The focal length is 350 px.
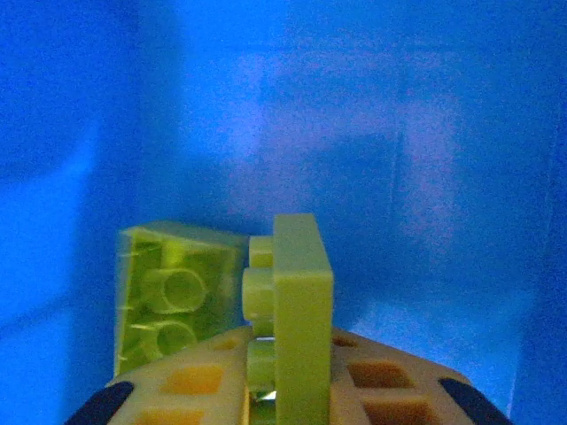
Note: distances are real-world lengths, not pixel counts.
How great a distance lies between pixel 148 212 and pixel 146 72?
0.158 ft

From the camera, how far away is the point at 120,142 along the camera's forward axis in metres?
0.11

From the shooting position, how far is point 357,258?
111 mm

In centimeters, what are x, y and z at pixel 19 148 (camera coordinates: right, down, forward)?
(-6.3, -1.6, 8.4)

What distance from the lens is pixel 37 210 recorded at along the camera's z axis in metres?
0.09

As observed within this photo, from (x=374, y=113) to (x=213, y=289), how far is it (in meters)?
0.07

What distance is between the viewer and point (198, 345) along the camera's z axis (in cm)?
7.8

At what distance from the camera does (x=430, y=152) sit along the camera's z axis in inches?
4.07

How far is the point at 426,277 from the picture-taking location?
0.353ft

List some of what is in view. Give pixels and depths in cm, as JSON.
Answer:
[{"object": "lime-green lego", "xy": [301, 301], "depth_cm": 5.7}]

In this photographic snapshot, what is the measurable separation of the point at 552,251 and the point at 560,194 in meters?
0.02

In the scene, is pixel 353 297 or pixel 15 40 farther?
pixel 353 297

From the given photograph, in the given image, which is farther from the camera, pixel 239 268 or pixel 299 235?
pixel 239 268

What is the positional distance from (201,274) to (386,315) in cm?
6.0

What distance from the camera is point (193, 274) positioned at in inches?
3.93

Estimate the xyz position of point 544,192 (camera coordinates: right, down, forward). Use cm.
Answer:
(7.5, -0.6, 9.7)

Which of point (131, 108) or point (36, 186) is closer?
point (36, 186)

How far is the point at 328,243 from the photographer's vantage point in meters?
0.11
